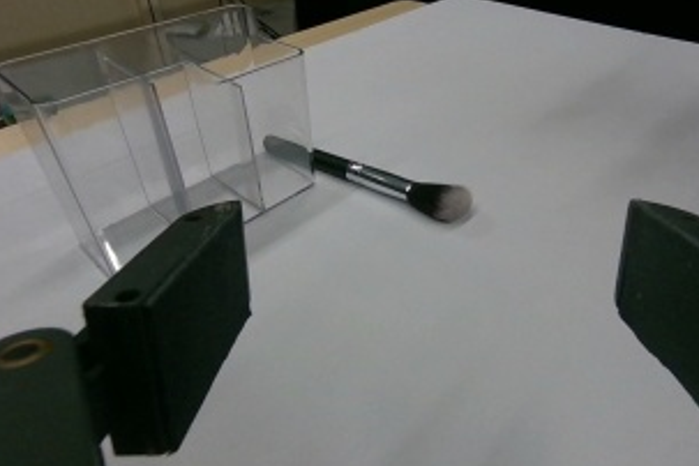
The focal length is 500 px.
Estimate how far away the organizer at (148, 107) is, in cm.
22.9
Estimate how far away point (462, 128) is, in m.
0.389
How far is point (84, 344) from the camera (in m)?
0.064
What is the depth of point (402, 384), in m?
0.203
